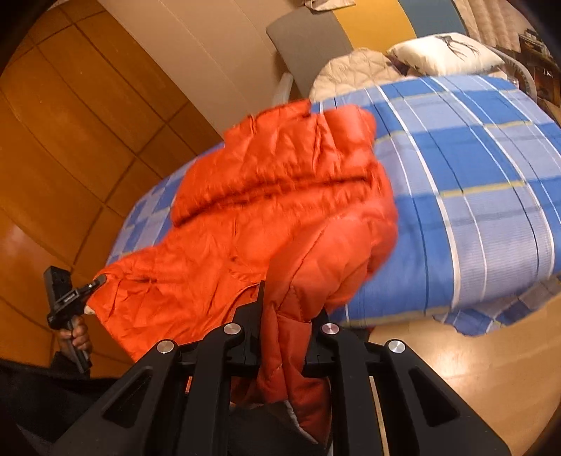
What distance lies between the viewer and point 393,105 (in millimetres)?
374

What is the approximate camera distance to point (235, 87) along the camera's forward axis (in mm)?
1343

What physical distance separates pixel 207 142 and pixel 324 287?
1.84m

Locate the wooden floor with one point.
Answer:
(53, 158)

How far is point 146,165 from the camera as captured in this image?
3.792 ft

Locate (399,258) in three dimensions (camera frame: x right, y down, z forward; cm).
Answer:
(13.2, 2.6, 21.6)

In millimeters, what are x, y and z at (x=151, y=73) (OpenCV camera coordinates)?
(-1000, -1250, 1100)

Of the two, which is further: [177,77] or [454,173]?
[177,77]

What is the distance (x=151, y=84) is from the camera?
1.12 meters

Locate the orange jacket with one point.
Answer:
(281,196)

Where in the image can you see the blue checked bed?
(473, 196)

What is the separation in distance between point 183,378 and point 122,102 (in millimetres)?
1633

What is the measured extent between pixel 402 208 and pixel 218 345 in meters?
0.26

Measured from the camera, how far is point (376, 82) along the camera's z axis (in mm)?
680

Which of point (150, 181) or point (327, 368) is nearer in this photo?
point (327, 368)

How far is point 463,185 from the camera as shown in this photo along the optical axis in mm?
211

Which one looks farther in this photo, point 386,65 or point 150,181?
point 150,181

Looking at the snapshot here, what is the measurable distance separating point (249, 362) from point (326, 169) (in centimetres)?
25.1

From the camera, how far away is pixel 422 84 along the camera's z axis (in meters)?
0.37

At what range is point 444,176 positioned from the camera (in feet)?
0.77

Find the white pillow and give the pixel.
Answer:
(445, 53)
